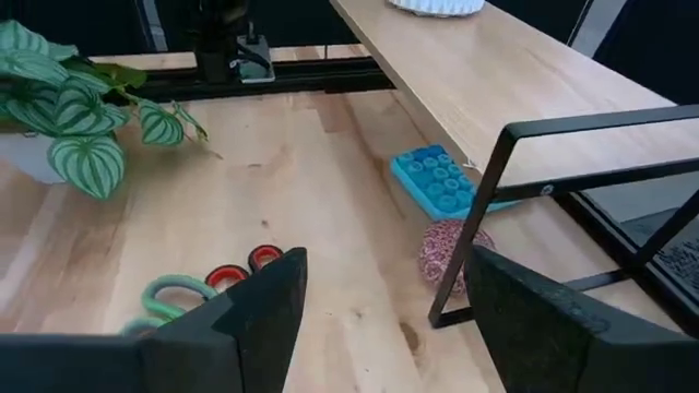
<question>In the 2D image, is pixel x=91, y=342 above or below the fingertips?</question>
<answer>In the 2D image, pixel x=91, y=342 is below the fingertips.</answer>
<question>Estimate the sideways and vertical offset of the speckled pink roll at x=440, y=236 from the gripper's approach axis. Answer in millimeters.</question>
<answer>You'd move 65 millimeters right and 78 millimeters down.</answer>
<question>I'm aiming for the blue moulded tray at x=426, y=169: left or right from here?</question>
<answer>The blue moulded tray at x=426, y=169? right.</answer>
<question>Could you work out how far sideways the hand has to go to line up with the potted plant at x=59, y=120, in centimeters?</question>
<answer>Approximately 26.0 centimeters left.</answer>
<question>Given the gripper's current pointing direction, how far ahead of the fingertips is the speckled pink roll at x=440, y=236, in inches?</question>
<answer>6.8 inches ahead.</answer>
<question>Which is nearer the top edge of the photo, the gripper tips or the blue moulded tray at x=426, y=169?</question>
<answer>The blue moulded tray at x=426, y=169 is closer to the top edge than the gripper tips.</answer>
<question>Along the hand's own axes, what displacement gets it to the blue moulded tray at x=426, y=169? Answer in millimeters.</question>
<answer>It's 72 millimeters right, 50 millimeters down and 282 millimeters forward in the gripper's frame.</answer>
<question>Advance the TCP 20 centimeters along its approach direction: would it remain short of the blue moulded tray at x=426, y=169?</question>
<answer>Yes</answer>
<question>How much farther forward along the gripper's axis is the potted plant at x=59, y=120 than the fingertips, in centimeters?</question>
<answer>20.7 centimeters in the pointing direction.</answer>
